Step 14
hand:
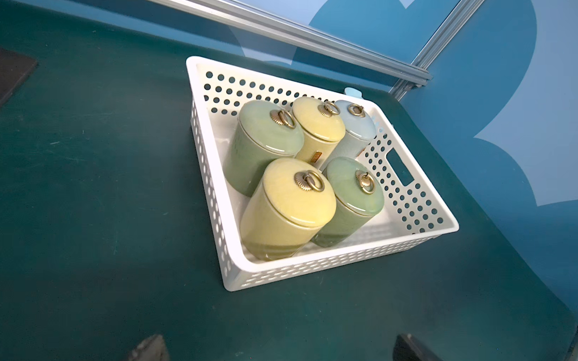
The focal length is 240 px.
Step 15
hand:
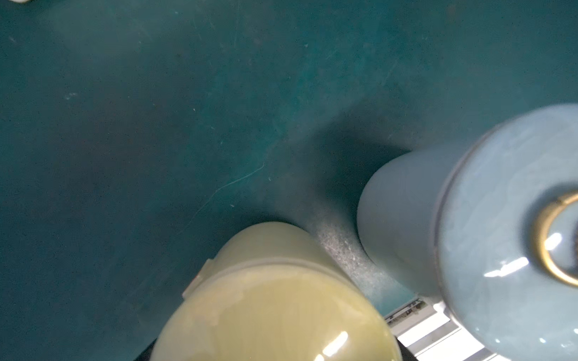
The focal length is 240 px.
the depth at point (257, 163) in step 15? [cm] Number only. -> 15
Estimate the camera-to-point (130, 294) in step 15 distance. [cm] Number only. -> 15
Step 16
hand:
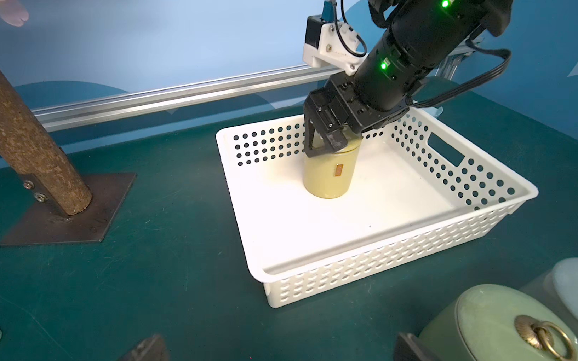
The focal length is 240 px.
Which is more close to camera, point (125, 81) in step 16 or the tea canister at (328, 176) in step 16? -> tea canister at (328, 176) in step 16
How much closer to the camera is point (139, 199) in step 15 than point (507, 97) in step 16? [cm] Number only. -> 48
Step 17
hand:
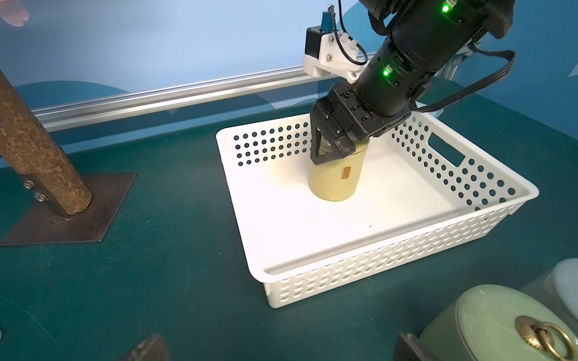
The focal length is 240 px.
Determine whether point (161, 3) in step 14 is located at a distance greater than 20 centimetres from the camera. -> yes
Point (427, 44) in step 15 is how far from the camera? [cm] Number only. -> 16
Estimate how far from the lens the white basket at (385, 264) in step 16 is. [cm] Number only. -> 27
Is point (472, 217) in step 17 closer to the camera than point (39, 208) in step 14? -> no
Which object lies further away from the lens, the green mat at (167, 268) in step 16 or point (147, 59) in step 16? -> point (147, 59) in step 16
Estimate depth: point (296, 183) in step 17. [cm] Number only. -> 39
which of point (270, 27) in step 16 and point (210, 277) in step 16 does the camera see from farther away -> point (270, 27) in step 16
